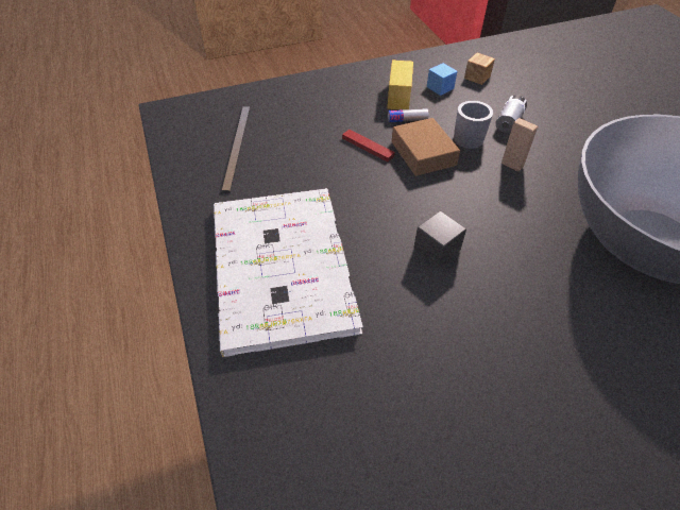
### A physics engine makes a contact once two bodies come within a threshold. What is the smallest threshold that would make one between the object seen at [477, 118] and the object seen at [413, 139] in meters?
0.019m.

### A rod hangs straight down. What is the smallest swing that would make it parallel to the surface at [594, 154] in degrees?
18°.

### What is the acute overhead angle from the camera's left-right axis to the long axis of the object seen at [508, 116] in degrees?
62°.

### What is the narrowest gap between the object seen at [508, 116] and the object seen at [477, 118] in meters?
0.020m.

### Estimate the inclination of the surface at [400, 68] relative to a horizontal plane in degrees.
0°.

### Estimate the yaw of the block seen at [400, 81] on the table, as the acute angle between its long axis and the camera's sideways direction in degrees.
83°.

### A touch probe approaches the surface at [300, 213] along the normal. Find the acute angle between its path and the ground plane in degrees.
90°.

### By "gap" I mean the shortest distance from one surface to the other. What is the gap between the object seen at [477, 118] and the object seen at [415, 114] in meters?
0.039m.

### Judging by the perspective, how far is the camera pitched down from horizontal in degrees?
50°.

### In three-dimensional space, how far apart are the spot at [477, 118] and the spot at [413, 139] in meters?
0.094m.

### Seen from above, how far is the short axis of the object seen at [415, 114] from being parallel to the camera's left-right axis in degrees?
85°.

